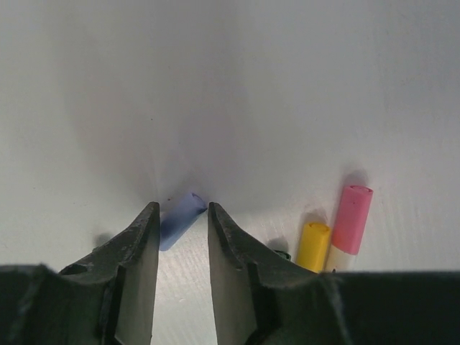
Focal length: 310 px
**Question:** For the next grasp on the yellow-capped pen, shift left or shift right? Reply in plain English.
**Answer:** Aligning the TCP with the yellow-capped pen requires a shift to the right.

